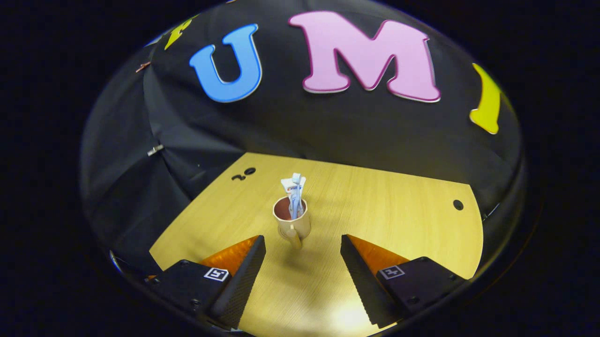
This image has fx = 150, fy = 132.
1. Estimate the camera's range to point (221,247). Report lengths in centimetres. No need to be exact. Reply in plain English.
Point (221,247) appears at a camera distance of 35 cm.
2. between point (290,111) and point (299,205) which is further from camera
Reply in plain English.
Between point (290,111) and point (299,205), the object deeper in the scene is point (290,111).
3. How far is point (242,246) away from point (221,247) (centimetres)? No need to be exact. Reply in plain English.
The Euclidean distance from point (242,246) to point (221,247) measures 34 cm.
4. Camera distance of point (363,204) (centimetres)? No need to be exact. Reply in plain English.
From where the picture was taken, point (363,204) is about 42 cm away.
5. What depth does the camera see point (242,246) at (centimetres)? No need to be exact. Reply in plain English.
Measured from the camera, point (242,246) is 11 cm away.
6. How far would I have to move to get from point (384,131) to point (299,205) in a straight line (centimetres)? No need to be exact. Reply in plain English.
distance from point (384,131) to point (299,205) is roughly 32 cm
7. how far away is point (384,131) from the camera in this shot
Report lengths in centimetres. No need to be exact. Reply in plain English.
From the viewpoint of this photo, point (384,131) is 36 cm away.
